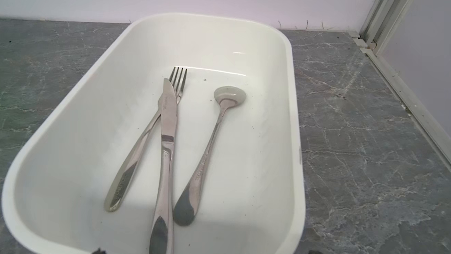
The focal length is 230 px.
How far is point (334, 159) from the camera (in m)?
0.221
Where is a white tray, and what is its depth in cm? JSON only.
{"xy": [237, 245], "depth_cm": 16.4}
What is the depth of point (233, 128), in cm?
23.5
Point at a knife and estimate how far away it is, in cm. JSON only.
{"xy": [161, 236], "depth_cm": 16.6}
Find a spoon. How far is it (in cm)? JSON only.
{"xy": [230, 96], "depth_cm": 26.4}
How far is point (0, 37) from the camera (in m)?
0.353
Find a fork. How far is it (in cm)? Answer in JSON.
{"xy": [123, 179], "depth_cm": 19.5}
